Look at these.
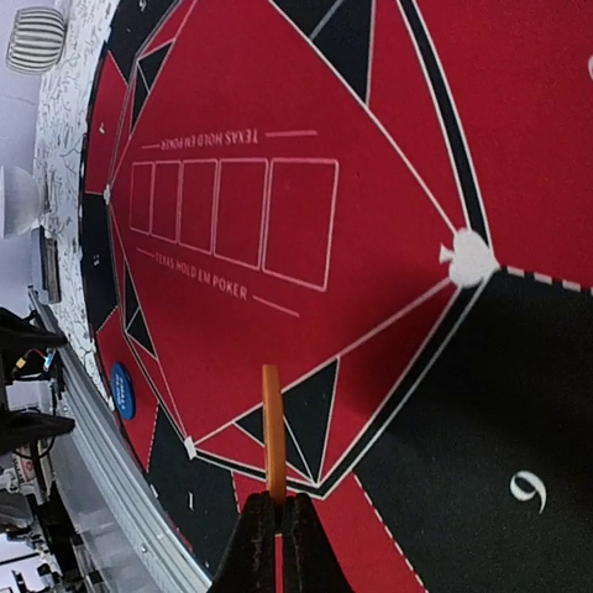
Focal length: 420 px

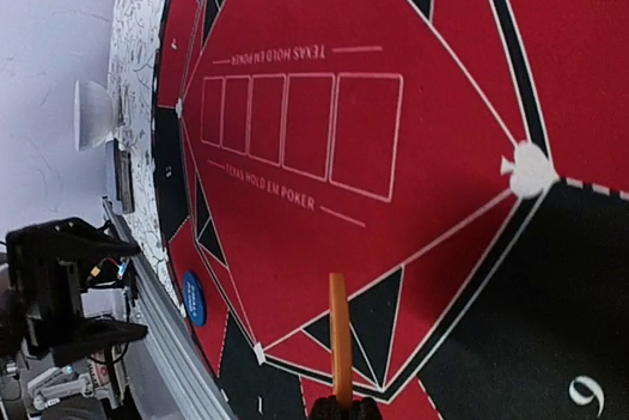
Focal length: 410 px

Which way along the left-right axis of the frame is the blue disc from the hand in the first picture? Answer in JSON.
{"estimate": "left"}
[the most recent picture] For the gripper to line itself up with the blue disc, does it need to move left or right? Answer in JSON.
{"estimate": "left"}
